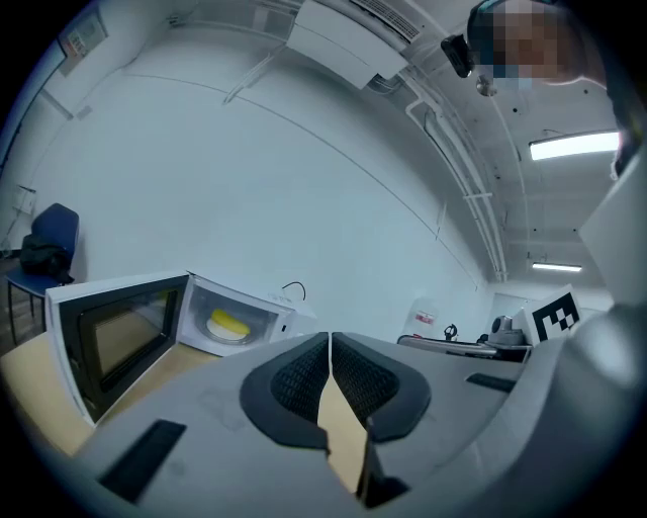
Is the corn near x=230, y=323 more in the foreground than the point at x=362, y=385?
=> no
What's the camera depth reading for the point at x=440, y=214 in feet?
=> 5.7
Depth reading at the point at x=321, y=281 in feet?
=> 3.5
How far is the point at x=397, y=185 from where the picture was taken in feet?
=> 4.5
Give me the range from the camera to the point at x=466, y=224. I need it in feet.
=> 7.0
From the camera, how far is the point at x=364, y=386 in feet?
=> 0.2
